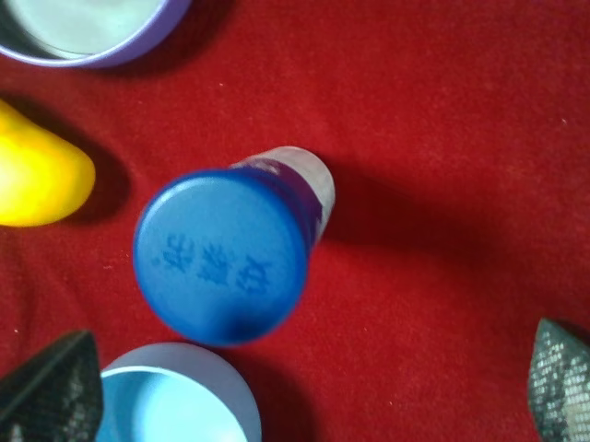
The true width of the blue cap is 5cm.
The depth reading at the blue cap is 15cm.
